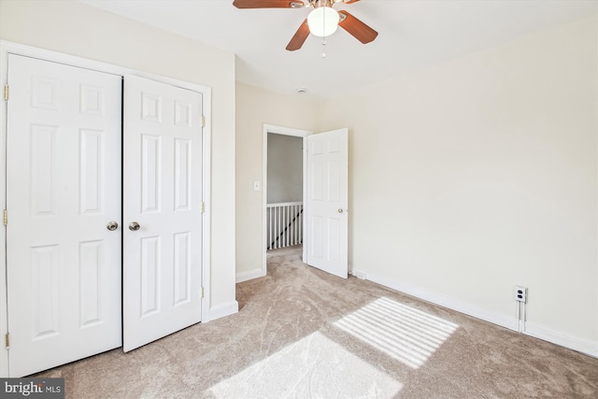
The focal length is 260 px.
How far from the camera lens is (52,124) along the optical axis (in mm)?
1698

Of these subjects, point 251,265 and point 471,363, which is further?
point 251,265

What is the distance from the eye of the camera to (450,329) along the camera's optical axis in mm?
2273

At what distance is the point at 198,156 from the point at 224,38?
106cm

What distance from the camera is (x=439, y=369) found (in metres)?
1.78

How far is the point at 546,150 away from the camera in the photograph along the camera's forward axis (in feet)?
6.97

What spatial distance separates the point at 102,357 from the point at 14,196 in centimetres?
124

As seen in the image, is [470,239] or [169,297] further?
[470,239]

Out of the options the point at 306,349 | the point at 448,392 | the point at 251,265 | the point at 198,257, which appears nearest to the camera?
the point at 448,392

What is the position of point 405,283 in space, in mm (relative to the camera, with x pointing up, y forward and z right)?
(-999, 3061, 1271)

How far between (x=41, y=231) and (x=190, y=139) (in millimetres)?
1173

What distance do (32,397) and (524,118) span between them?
4008mm

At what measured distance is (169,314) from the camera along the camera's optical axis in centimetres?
215

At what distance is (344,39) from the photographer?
2279mm

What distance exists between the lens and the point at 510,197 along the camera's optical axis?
7.56ft

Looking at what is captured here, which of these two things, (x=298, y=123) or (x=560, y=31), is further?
(x=298, y=123)

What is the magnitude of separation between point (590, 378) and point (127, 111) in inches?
144

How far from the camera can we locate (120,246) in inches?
76.7

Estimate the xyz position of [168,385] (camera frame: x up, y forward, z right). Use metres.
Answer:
(-1.17, 1.62, -0.82)

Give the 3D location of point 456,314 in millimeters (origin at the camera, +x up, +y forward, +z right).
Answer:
(-1137, 2547, 1557)

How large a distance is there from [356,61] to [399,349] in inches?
106

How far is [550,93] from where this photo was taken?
2096 mm

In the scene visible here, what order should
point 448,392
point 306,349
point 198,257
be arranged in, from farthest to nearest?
point 198,257, point 306,349, point 448,392
